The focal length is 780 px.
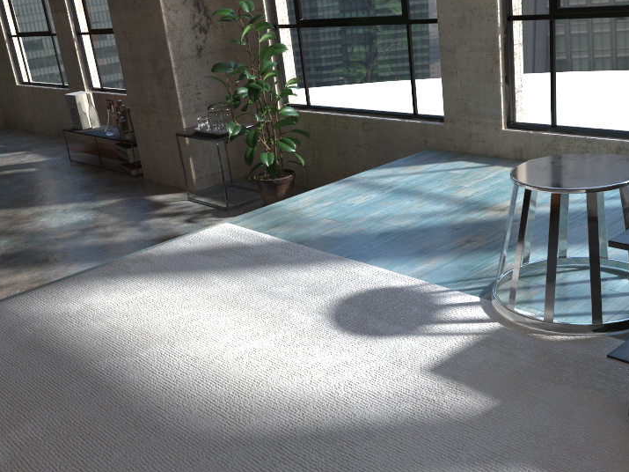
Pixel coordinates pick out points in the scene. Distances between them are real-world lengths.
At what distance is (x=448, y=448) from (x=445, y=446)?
0.4 inches

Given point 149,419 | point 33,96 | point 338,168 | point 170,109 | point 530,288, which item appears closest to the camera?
point 149,419

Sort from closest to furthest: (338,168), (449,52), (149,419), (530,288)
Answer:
1. (149,419)
2. (530,288)
3. (449,52)
4. (338,168)

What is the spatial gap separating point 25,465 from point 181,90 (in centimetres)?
464

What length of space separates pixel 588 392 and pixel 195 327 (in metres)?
1.46

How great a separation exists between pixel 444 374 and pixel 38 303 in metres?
1.92

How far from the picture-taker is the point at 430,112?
524cm

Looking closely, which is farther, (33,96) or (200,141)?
(33,96)

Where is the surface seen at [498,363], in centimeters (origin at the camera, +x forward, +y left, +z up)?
(245, -58, -40)

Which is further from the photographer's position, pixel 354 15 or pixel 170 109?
pixel 170 109

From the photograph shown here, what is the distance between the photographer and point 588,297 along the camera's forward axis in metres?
2.82

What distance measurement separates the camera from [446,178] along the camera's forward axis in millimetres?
4510

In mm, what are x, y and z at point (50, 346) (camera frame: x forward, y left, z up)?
(2993, 1012, -424)

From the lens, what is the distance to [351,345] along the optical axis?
268cm

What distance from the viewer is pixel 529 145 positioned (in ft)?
15.2

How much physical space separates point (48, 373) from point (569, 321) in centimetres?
183

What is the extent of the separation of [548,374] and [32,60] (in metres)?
9.55

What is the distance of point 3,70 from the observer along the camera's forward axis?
11133mm

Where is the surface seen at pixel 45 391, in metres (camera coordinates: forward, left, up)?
(2.64, 0.91, -0.53)

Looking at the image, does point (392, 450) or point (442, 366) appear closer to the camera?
point (392, 450)

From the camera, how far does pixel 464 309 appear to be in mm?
2841

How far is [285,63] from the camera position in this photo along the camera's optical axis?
6.28m

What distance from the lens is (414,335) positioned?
8.84ft
